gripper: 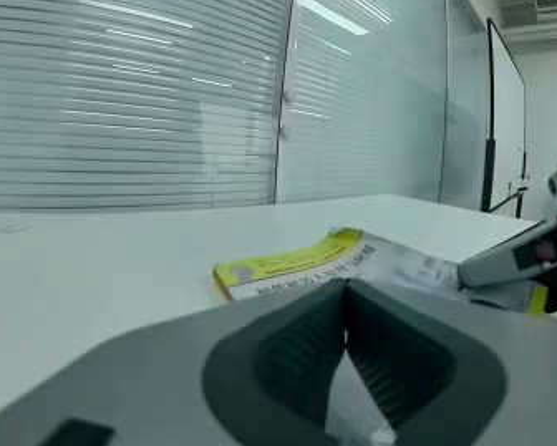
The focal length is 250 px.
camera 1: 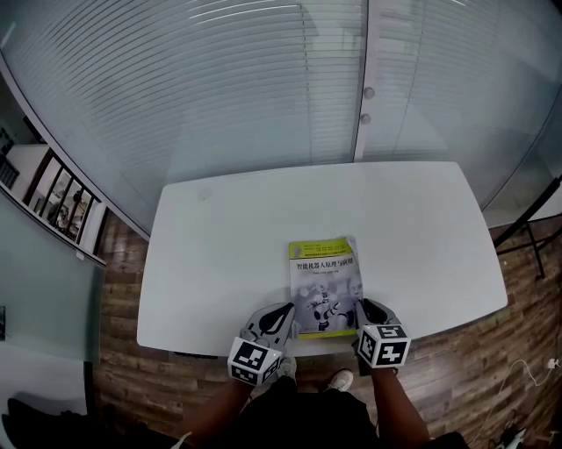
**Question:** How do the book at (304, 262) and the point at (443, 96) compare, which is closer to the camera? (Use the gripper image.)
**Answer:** book at (304, 262)

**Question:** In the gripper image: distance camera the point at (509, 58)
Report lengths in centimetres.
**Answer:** 80.9

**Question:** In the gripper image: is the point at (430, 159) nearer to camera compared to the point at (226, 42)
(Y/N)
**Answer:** N

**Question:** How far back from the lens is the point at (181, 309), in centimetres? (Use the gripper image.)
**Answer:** 23.9

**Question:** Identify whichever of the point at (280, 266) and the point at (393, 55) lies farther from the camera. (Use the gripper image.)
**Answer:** point at (393, 55)

